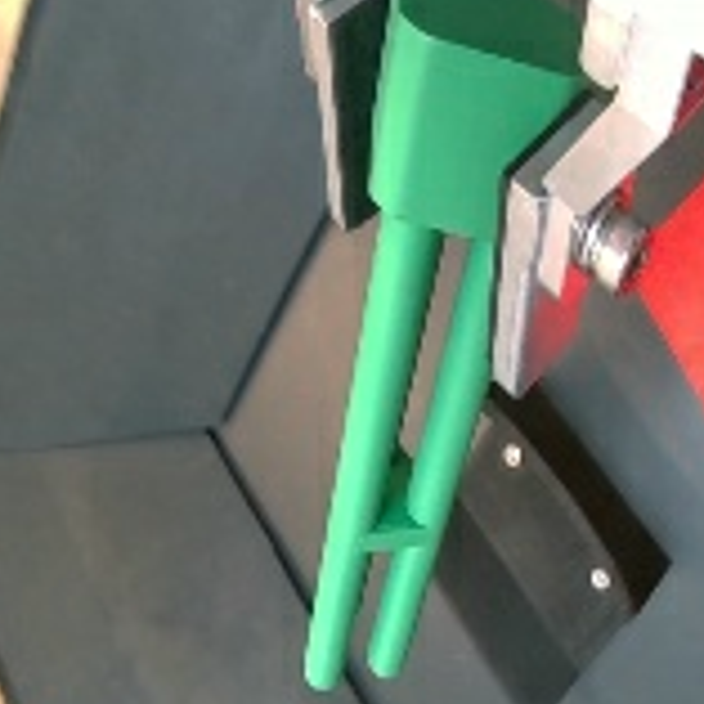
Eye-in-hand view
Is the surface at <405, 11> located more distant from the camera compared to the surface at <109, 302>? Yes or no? no
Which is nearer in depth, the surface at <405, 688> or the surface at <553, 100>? the surface at <553, 100>
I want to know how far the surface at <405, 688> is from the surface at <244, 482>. 186 mm
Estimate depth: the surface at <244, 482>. 585 mm
